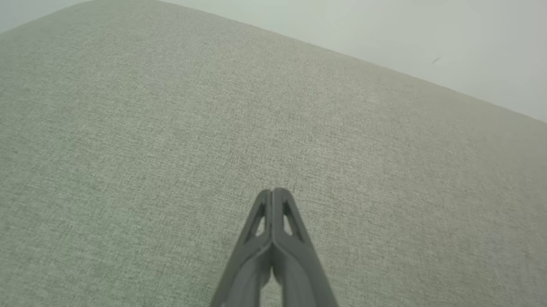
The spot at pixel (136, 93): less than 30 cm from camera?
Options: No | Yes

Yes

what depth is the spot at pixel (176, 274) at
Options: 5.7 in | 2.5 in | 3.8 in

5.7 in

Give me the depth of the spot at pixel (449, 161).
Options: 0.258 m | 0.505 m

0.258 m

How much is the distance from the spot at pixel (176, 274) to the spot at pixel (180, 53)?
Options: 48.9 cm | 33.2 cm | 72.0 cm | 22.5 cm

22.5 cm

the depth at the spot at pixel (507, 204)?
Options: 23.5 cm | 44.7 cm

23.5 cm

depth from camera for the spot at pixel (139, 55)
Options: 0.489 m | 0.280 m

0.280 m

